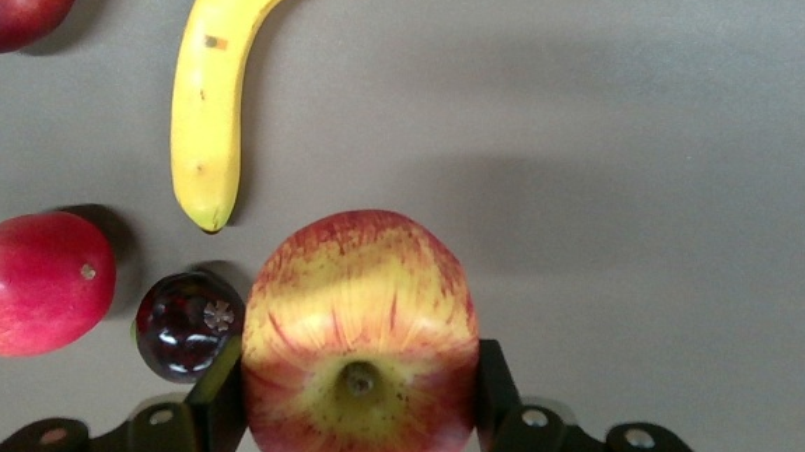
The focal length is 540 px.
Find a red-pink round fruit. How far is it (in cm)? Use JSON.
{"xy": [28, 283], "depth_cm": 26.7}
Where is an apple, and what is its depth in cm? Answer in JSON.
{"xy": [360, 351], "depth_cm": 13.1}
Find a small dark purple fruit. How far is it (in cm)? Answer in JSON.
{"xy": [185, 323], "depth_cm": 28.8}
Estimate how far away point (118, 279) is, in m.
0.336
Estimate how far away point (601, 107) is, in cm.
30.7
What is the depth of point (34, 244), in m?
0.273
